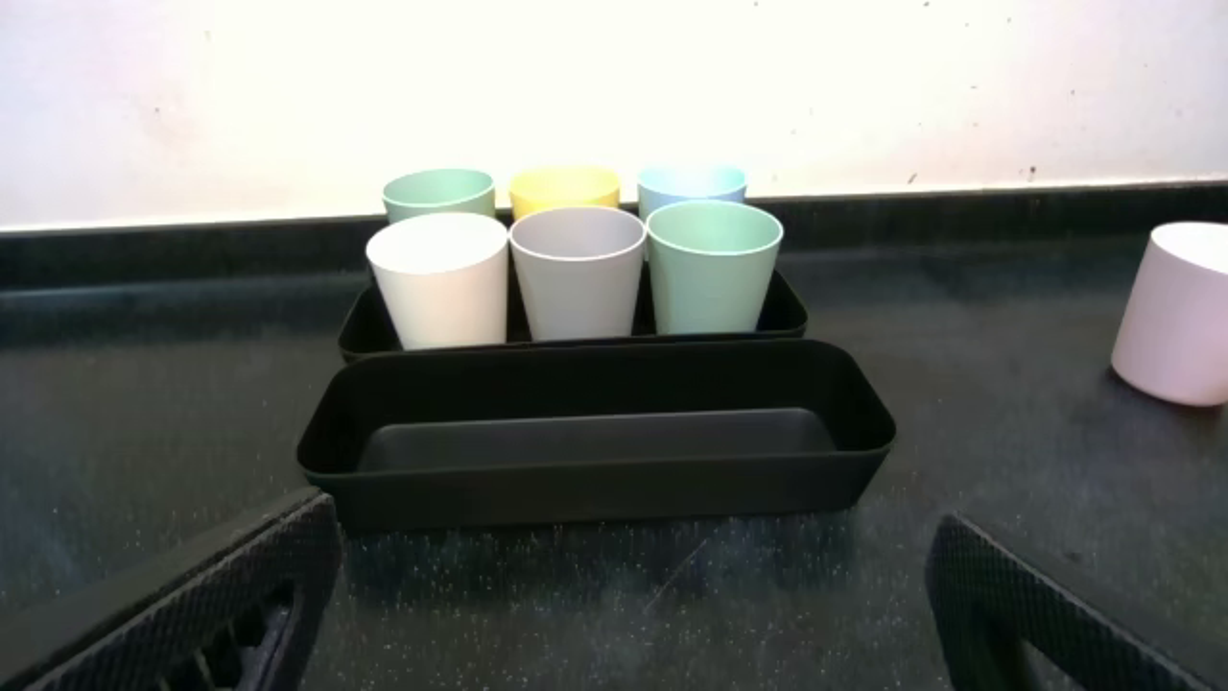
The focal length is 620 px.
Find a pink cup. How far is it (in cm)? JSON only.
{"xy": [1186, 313], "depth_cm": 33.6}
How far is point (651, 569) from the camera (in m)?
0.273
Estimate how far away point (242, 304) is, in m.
0.494
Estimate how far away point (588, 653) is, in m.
0.240
